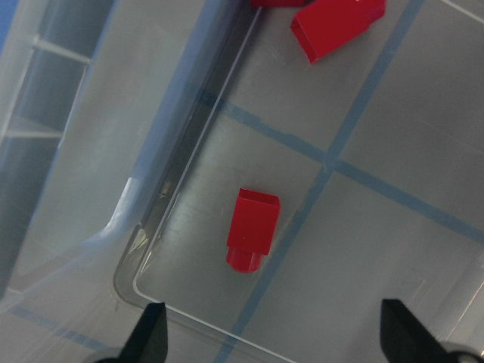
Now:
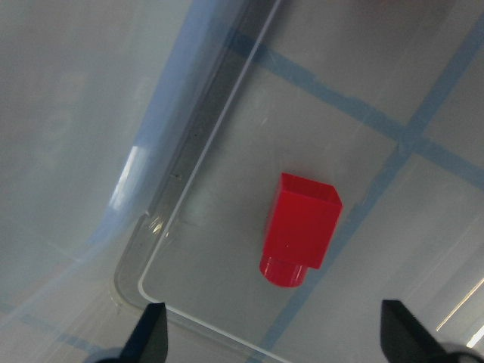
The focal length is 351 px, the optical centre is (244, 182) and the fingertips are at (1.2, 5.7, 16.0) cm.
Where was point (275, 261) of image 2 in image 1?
[236, 251]
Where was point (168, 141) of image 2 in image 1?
[156, 168]
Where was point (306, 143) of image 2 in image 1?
[257, 166]
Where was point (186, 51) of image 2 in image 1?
[169, 105]
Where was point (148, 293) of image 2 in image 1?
[141, 290]
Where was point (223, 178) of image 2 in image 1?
[198, 194]
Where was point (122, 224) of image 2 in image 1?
[120, 232]
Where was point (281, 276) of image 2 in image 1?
[242, 263]
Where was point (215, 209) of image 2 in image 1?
[192, 217]
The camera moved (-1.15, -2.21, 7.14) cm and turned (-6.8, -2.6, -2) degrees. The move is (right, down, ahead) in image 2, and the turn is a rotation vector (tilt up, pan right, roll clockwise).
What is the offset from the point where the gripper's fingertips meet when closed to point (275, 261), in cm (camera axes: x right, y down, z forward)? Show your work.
Match in image 1: (236, 251)
Lens distortion: small
With the camera's turn undone = (236, 251) rotated by (6.8, 2.6, 2) degrees = (250, 208)
Disparity in y = 208 - 261 = -53 px
Pixels from centre = 208 - 182 = 26 px
Depth = (focal length * move down - pixels from centre * move ahead) / disparity = (351 * (-2.21) - 26 * 7.14) / (-53) = (-775.71 - 185.64) / (-53) = -961.35 / (-53) = 18.1 cm
Right of the camera = (x - centre x) * depth / focal length = (275 - 244) * 18.1 / 351 = 1.6 cm
Down from the camera = (y - centre y) * depth / focal length = (261 - 182) * 18.1 / 351 = 4.1 cm
Offset = (right, down, depth) - fingertips = (1.6, 4.1, 18.1) - (1.2, 5.7, 16.0) = (0.4, -1.6, 2.1) cm
If I closed now, would that point be between the fingertips? no
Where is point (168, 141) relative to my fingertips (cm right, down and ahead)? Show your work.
Match in image 1: (156, 168)
Lens distortion: small
With the camera's turn undone = (156, 168) rotated by (6.8, 2.6, 2) degrees = (173, 123)
Disparity in y = 123 - 141 = -18 px
Pixels from centre = 123 - 182 = -59 px
Depth = (focal length * move down - pixels from centre * move ahead) / disparity = (351 * (-2.21) - (-59) * 7.14) / (-18) = (-775.71 - (-421.26)) / (-18) = -354.45 / (-18) = 19.7 cm
Right of the camera = (x - centre x) * depth / focal length = (168 - 244) * 19.7 / 351 = -4.3 cm
Down from the camera = (y - centre y) * depth / focal length = (141 - 182) * 19.7 / 351 = -2.3 cm
Offset = (right, down, depth) - fingertips = (-4.3, -2.3, 19.7) - (1.2, 5.7, 16.0) = (-5.5, -8.0, 3.7) cm
If I closed now, would that point be between the fingertips? no
